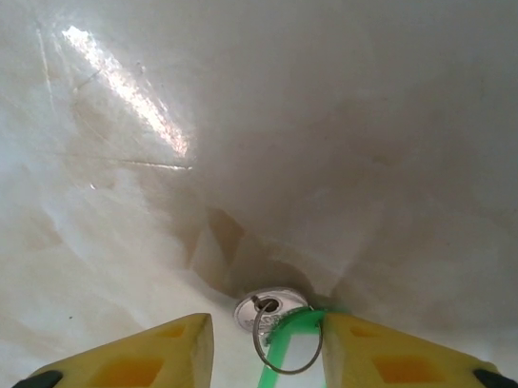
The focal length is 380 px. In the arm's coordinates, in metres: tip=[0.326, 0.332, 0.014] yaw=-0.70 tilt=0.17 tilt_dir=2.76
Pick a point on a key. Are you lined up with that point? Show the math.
Key: at (292, 368)
Where the gripper would land: (270, 317)
Offset right in the picture ≈ 0.006 m
Offset up in the picture ≈ -0.018 m
Picture right, in the arm's axes = (cos(yaw), sin(yaw)) = (cos(-0.70), sin(-0.70)) = (0.765, -0.644)
Picture up, in the arm's axes = (-sin(yaw), cos(yaw)) = (0.644, 0.765)
Move = offset right · picture right + offset up · picture up = 0.006 · (0.765, -0.644) + (-0.018) · (0.644, 0.765) = (-0.007, -0.018) m
Target = tip + move = (0.326, 0.332) + (-0.007, -0.018) = (0.319, 0.314) m
Distance to move = √((-0.007)² + (-0.018)²) = 0.019 m
Lined up (within 0.02 m)? 0.019 < 0.02, so yes
